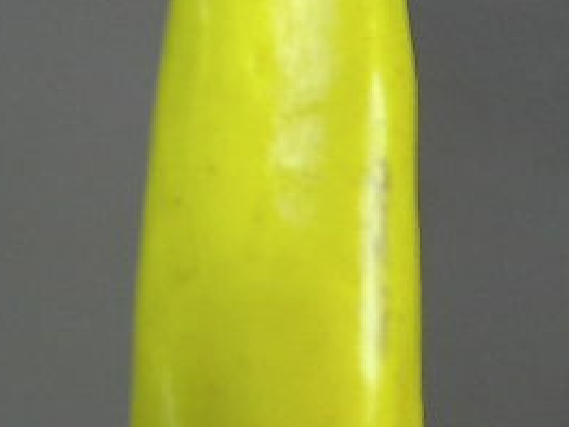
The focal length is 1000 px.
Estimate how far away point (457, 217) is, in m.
0.35
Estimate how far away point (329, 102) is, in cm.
14.5
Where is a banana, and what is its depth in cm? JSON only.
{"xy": [278, 425], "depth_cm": 13.3}
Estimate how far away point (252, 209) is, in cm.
14.2
